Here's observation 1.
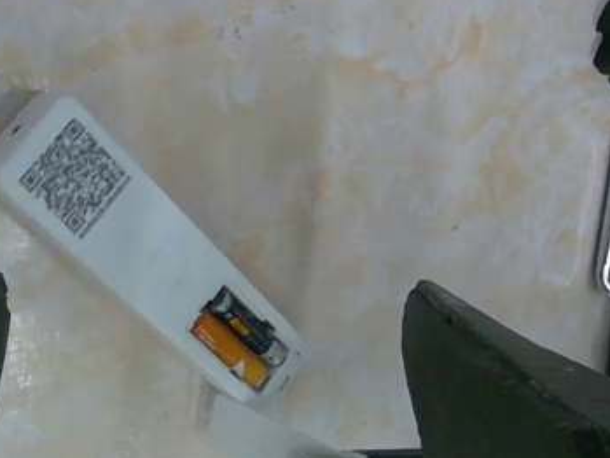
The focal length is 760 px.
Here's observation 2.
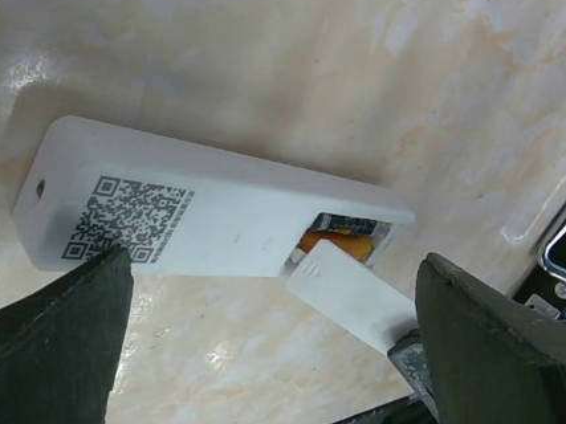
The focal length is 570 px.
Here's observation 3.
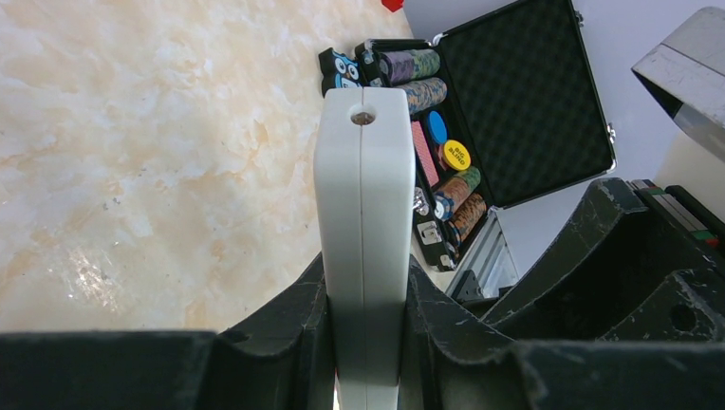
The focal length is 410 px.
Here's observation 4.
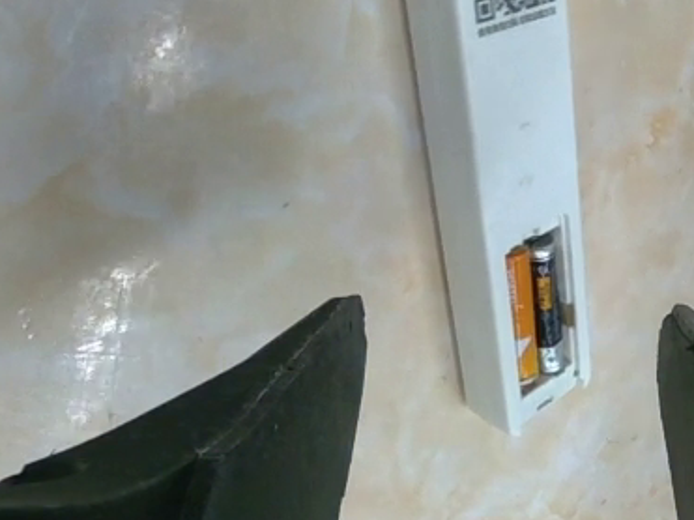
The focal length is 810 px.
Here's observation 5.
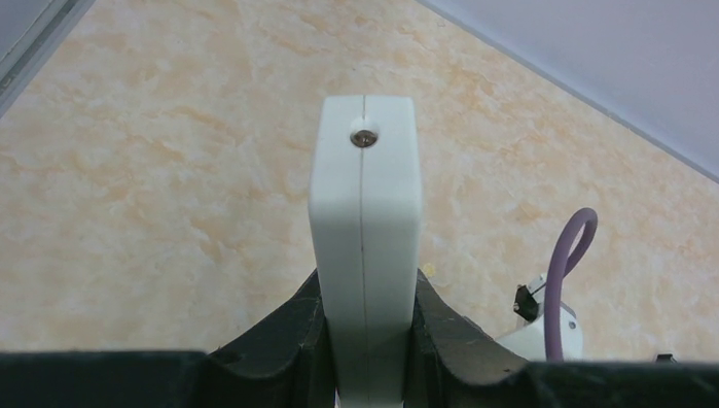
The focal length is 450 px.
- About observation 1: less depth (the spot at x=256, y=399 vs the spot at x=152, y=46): spot at x=152, y=46
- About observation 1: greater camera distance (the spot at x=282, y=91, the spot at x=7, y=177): spot at x=282, y=91
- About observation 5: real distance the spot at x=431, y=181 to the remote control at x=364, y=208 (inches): 19.0
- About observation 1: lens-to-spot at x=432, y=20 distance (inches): 13.6
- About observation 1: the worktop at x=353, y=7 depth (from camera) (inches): 12.3
